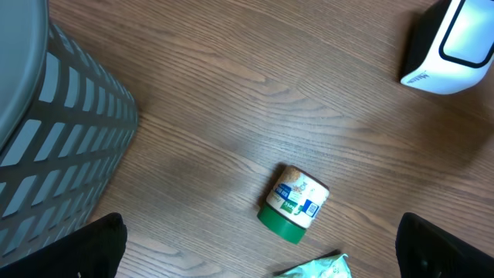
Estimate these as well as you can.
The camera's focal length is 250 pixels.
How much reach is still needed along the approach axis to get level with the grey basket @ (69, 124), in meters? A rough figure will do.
Roughly 0.08 meters.
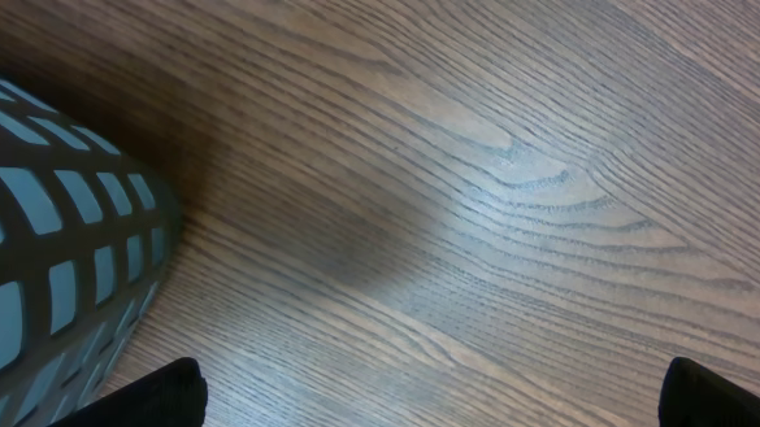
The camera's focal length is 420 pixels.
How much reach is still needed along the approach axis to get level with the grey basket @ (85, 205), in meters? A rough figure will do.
Roughly 0.06 meters.
